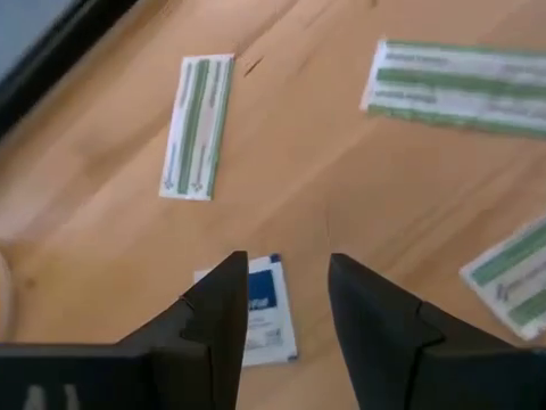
Of the square white packet at (261,310) and point (92,40), the lower depth value goes to the square white packet at (261,310).
The picture puts point (307,379) at a depth of 16.9 cm.
From where the picture was taken, point (9,234) is about 24.4 cm away.
Point (92,40) lies at a distance from the square white packet at (261,310) of about 21.9 cm.
From the look of it, point (250,182) is 19.8 cm from the camera.
The straight-line distance between point (9,234) and point (250,182) is 17.8 cm.
From the look of it, point (21,234) is 24.1 cm from the camera.
From the look of it, point (527,39) is 17.0 cm from the camera.
